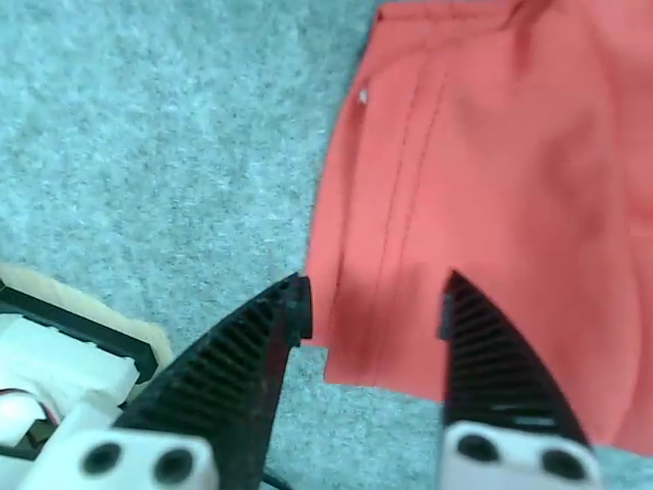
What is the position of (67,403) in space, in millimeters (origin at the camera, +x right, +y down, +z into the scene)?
(-97, 64, 178)

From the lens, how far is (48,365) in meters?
0.172

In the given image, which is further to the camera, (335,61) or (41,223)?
(41,223)

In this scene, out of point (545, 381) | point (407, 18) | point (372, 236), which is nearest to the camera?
point (545, 381)

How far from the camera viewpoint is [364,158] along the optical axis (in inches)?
4.98

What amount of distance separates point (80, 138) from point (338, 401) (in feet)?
0.434

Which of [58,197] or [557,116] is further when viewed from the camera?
[58,197]

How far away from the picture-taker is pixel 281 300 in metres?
0.120

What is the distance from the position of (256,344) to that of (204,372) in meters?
0.014

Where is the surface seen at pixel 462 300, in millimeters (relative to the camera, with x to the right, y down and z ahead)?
(35, 16, 116)

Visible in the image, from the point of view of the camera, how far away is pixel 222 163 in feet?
0.445

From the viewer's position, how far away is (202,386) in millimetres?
93

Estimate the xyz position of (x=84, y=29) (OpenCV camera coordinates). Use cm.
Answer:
(-6.1, -5.4, 11.9)

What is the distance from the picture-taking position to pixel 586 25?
4.16 inches

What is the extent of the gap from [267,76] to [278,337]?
0.067 meters

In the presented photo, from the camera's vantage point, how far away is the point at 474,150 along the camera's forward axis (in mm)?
121

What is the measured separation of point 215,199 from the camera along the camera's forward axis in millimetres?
142

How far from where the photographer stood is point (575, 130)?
0.116 meters

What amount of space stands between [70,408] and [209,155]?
11.9 cm

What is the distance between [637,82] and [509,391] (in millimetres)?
80

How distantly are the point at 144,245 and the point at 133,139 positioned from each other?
0.124ft

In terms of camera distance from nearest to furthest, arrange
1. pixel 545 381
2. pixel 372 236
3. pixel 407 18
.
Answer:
pixel 545 381, pixel 407 18, pixel 372 236

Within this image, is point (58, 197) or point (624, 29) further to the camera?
point (58, 197)
